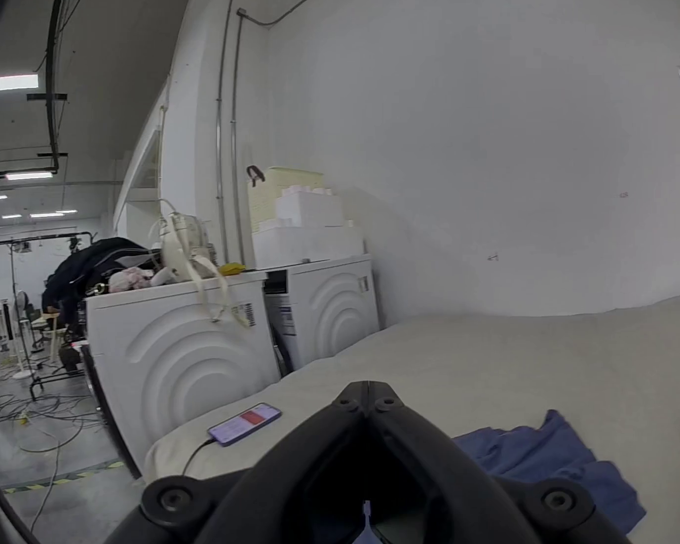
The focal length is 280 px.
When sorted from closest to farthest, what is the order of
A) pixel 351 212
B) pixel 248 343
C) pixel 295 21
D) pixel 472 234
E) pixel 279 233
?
pixel 248 343 → pixel 279 233 → pixel 472 234 → pixel 351 212 → pixel 295 21

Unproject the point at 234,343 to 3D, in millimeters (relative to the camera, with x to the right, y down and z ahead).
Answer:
(-319, 216, 794)

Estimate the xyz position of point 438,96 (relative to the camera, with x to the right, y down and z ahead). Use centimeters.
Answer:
(48.2, -89.6, 117.4)

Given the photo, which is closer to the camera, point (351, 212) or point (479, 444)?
point (479, 444)

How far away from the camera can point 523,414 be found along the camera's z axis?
0.40 m

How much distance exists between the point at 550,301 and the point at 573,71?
107.4cm

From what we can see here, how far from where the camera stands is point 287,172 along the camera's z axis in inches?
52.96

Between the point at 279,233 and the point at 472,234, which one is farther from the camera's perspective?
the point at 472,234

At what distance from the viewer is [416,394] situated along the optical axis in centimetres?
58.8

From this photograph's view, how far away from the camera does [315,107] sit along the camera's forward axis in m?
1.70

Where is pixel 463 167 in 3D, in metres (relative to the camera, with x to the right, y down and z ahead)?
(0.571, -0.493, 1.164)

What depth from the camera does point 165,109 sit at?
2.04m

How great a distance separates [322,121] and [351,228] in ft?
2.70

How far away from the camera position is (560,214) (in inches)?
35.79

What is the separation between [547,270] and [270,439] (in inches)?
46.48

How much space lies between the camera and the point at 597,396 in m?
0.35

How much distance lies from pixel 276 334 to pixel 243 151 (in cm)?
144.1

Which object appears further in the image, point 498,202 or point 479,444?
point 498,202

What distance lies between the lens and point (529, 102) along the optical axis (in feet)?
2.95

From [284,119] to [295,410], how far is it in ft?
6.51

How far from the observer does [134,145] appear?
326.8 cm

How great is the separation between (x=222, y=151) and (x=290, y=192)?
960 millimetres

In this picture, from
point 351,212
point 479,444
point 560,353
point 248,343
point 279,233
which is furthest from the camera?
point 351,212
